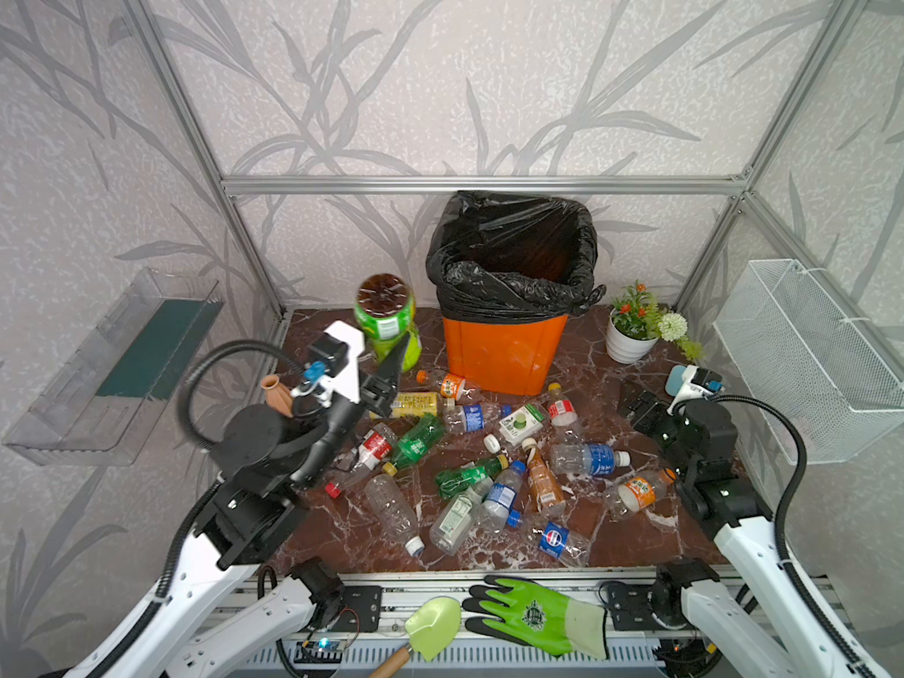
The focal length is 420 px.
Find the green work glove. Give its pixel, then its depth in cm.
(527, 612), 73.2 cm
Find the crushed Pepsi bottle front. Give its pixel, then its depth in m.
(562, 543), 0.774 m
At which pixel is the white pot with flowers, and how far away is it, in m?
(637, 321), 1.005 m
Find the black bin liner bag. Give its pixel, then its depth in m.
(492, 257), 1.027 m
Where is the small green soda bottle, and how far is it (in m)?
(446, 483), 0.837 m
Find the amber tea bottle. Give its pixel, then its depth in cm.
(547, 492), 82.7 cm
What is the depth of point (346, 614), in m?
0.738
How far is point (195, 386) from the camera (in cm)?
33.1
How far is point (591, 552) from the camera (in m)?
0.815
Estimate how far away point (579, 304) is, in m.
0.767
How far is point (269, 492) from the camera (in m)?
0.405
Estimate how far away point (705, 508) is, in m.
0.553
